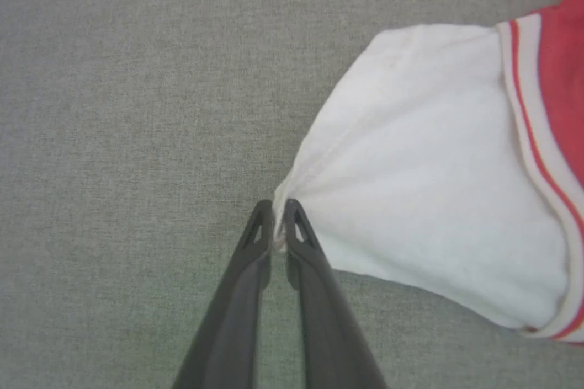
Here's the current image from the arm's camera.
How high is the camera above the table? About 5.1 inches
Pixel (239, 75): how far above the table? About 0.0 inches
